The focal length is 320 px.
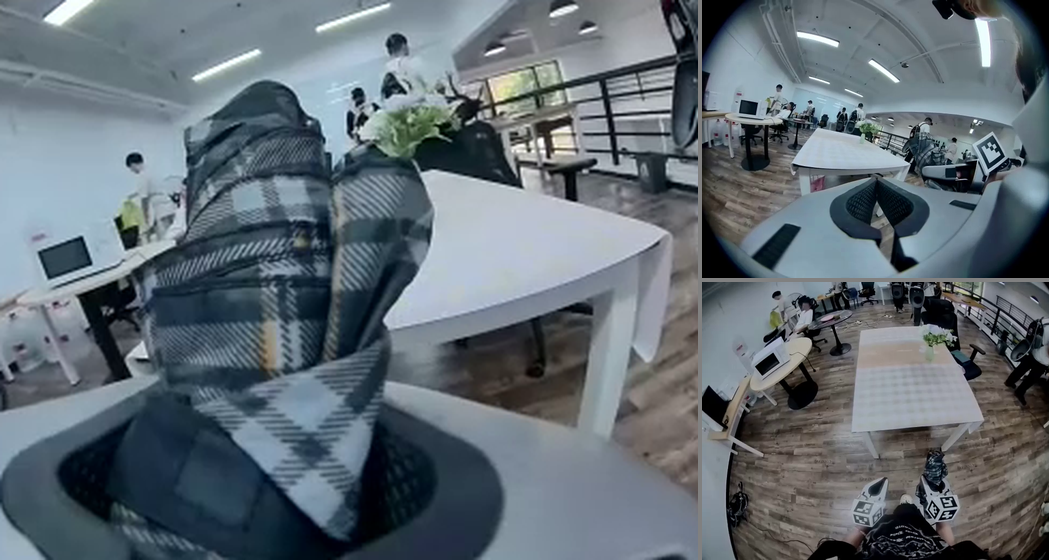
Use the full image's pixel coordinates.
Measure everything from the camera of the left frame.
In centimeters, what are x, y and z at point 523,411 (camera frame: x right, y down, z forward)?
(64.1, 47.8, 117.7)

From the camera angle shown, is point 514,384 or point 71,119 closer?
point 514,384

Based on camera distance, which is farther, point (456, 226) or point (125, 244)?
point (125, 244)

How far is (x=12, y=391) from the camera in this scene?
65.33 inches

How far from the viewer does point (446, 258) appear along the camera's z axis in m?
0.58

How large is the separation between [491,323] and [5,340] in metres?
3.46

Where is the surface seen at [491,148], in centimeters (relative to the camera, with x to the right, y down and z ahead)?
(77.4, -64.2, 163.4)

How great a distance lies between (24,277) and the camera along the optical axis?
2.19 meters

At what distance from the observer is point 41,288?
1.23 metres

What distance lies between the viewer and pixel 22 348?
77.25 inches

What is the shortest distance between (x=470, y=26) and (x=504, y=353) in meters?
5.61

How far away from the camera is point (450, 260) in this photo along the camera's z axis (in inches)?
22.20

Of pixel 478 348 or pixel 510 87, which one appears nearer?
pixel 478 348

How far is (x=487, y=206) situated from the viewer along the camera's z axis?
0.77 m

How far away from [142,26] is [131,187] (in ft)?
8.51

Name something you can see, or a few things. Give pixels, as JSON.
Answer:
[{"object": "umbrella", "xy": [275, 263]}]

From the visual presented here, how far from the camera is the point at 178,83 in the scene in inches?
194.63

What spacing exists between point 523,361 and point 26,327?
3.57 metres
